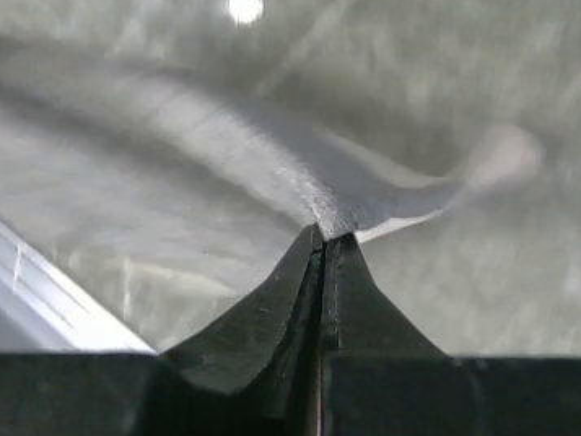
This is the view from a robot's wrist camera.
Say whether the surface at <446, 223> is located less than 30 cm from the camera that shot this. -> No.
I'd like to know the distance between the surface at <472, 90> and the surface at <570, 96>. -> Roughly 51 mm.
